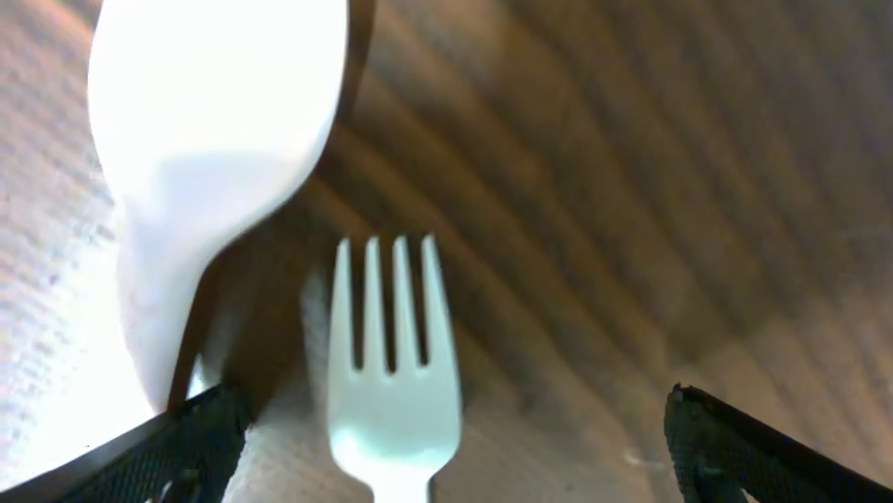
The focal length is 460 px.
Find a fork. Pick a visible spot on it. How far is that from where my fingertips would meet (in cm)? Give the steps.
Where the fingertips would meet: at (445, 413), depth ≈ 9.5 cm
Fork: at (395, 410), depth ≈ 8.9 cm
Forward = object depth - fingertip depth = 8.9 - 9.5 = -0.6 cm
Right of the fingertips ≈ -1.0 cm
Down from the fingertips ≈ -0.3 cm
Distance = sqrt(forward^2 + right^2 + down^2) = sqrt((-0.6)^2 + (-1.0)^2 + (-0.3)^2) = 1.2 cm
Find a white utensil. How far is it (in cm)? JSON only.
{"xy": [215, 78], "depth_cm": 7.0}
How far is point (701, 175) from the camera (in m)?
0.088
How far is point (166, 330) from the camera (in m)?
0.085
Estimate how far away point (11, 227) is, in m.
0.078
